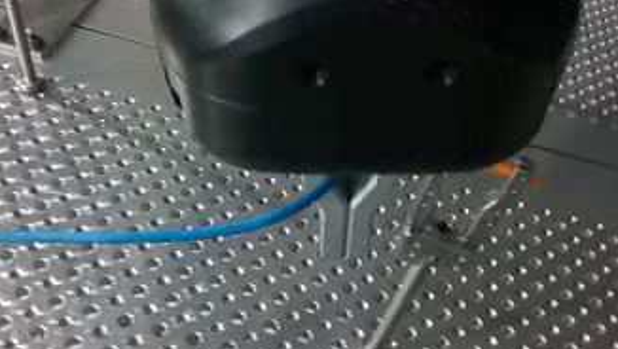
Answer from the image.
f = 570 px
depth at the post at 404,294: 28.1 centimetres.
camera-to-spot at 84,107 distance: 42.4 centimetres.
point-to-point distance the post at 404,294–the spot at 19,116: 29.9 centimetres.
